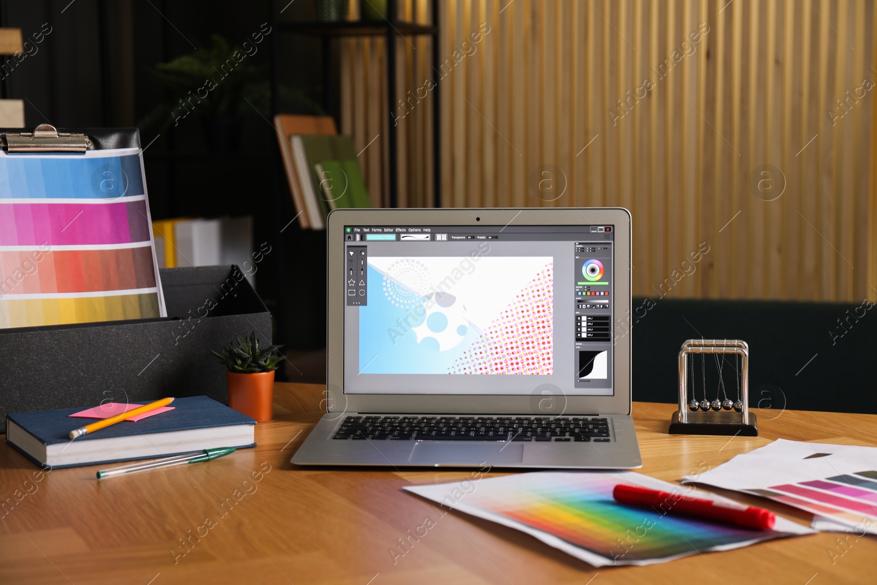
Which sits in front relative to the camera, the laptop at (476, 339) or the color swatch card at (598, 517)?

color swatch card

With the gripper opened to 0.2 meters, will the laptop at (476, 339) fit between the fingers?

No.

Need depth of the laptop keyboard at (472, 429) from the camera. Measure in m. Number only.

1.33

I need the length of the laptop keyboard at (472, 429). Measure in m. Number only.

0.27

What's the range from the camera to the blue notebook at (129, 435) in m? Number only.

1.27

